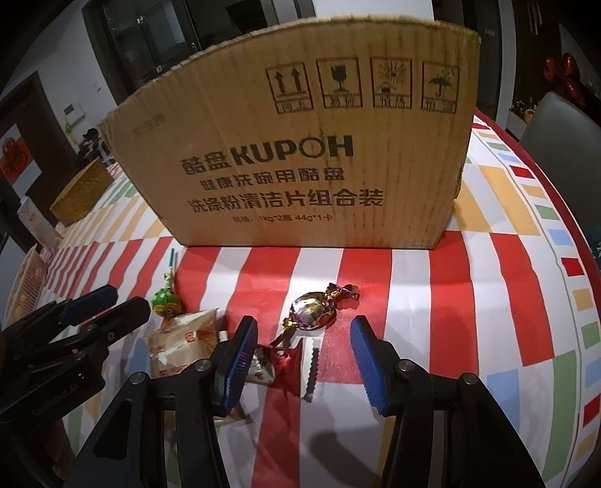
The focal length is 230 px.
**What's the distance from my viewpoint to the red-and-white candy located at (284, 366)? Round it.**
Somewhere near 12 cm.

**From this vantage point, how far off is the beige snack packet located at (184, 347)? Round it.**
The depth is 12 cm.

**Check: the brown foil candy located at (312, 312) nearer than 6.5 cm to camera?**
No

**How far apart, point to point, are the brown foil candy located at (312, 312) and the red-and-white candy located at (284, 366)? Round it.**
Roughly 4 cm in a straight line.

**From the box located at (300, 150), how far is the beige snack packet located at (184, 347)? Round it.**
Roughly 13 cm.

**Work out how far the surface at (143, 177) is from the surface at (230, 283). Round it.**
Roughly 11 cm.

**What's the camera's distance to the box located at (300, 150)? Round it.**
Roughly 11 cm from the viewpoint.

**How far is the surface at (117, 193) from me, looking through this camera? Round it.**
The surface at (117, 193) sits about 39 cm away.

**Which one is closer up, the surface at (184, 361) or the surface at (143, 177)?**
It's the surface at (184, 361).

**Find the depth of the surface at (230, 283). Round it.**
It's about 18 cm away.

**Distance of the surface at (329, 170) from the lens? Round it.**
I'd estimate 12 cm.

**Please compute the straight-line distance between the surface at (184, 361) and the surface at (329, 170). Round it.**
13 cm or so.

